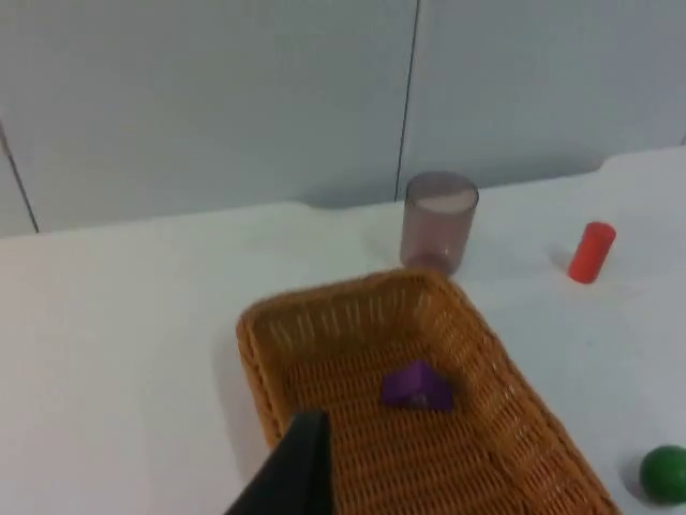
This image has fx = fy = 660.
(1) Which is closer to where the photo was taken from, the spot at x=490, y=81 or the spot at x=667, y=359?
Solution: spot at x=667, y=359
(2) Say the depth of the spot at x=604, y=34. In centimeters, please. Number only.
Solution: 74.1
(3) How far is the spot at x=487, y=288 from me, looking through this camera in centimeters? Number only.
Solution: 68.1
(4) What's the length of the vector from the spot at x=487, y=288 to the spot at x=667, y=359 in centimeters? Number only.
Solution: 17.8
